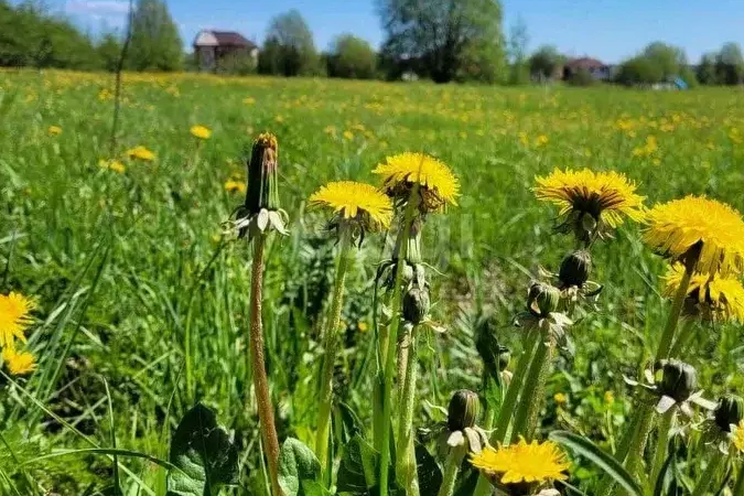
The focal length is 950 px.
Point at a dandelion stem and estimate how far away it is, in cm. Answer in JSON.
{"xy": [496, 439], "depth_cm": 34.6}
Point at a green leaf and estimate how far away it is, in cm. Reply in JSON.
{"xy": [198, 460], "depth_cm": 35.3}
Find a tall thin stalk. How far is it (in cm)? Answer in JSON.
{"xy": [332, 355], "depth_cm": 38.9}
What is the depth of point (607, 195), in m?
0.36
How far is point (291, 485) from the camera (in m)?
0.34
